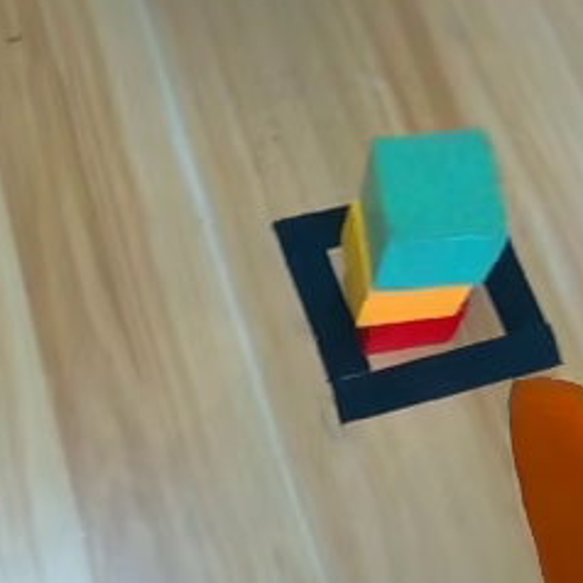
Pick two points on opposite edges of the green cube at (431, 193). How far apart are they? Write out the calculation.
Actual size ≈ 5.3 cm
Edge pixels: (426, 136), (441, 285)
Size in pixels = √((441 − 426)² + (285 − 136)²) = 150 px
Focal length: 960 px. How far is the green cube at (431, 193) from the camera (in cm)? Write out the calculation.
Distance = focal length × actual size ÷ size in pixels = 960 × 5.3 ÷ 150 = 33.9 cm
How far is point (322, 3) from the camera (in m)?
0.49
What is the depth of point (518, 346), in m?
0.43
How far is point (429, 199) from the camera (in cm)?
31.8
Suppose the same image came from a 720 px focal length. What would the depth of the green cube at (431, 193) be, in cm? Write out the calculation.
Distance = focal length × actual size ÷ size in pixels = 720 × 5.3 ÷ 150 = 25.4 cm
